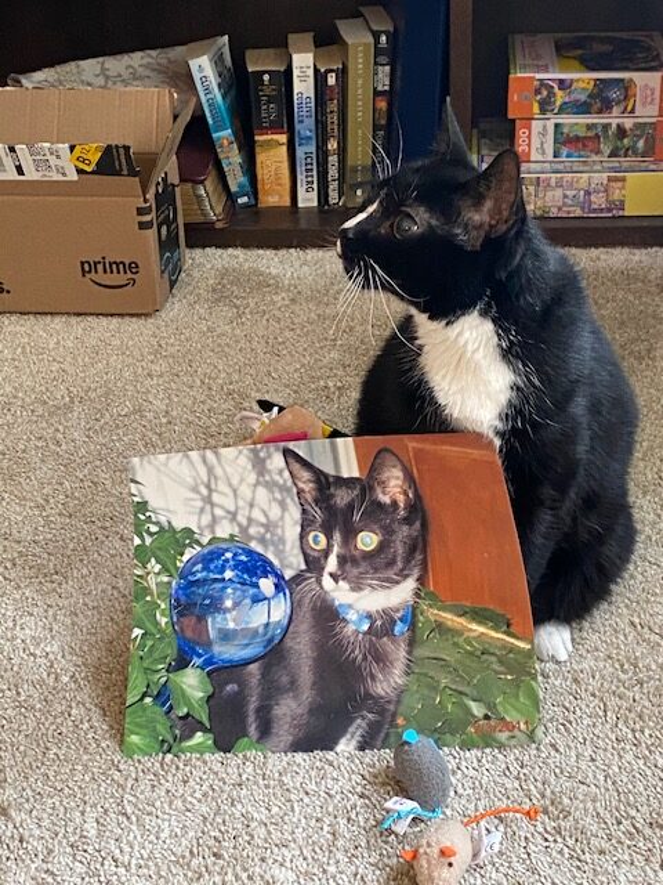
Guess the length of the book with green spine near x=358, y=108.
0.20 m
Tell me how far into the scene the book with green spine near x=358, y=108 sits, measured from the camera.
1.70 m
